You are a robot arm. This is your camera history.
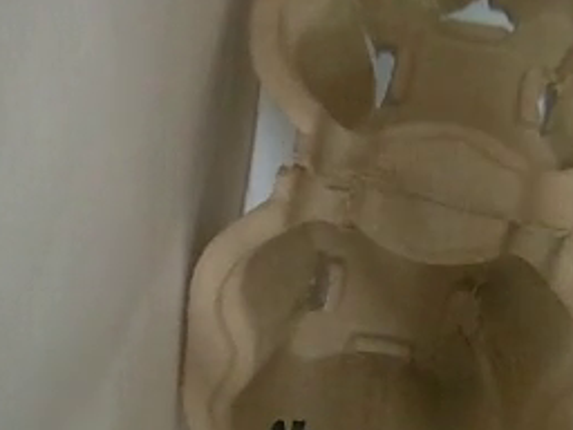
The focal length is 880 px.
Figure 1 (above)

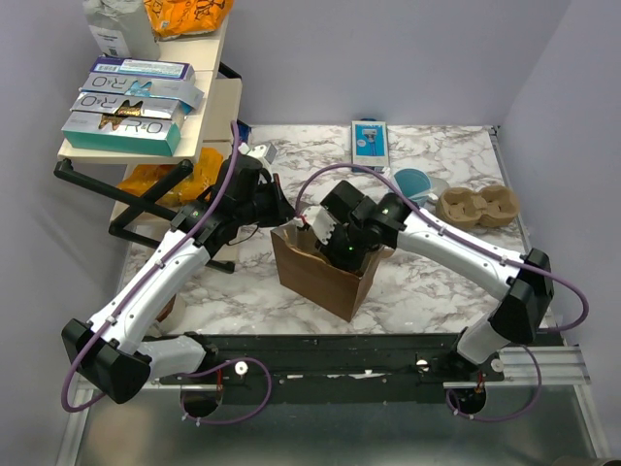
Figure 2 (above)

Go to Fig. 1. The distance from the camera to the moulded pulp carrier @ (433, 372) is 0.266 meters.
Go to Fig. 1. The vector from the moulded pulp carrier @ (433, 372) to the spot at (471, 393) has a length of 0.015 meters.
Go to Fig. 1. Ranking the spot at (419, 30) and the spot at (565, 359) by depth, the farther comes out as the spot at (419, 30).
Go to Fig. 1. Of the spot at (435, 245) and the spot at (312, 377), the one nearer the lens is the spot at (435, 245).
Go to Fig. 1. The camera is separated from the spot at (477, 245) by 0.199 meters.
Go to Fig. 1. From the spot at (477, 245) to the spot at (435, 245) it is 0.010 meters.
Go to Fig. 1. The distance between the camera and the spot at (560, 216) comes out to 0.194 meters.
